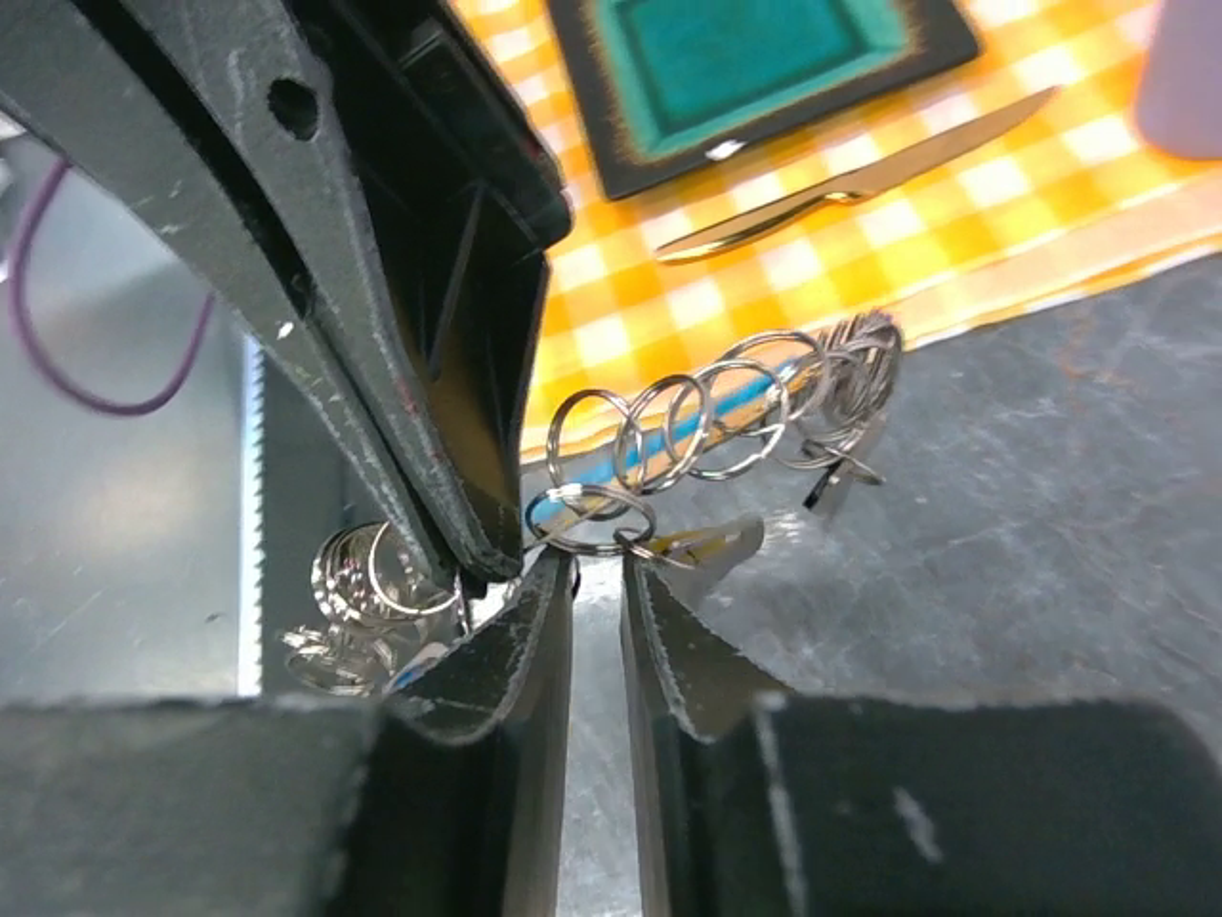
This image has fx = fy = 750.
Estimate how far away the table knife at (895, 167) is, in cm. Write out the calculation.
Physical size ≈ 19.8 cm
Edge pixels: (667, 261), (1037, 110)
Size in pixels = √((1037 − 667)² + (261 − 110)²) = 400 px
Depth = focal length × physical size / size in pixels = 750 × 19.8 / 400 = 37.1 cm
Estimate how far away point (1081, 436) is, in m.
0.316
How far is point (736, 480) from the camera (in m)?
0.355
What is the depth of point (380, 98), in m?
0.135
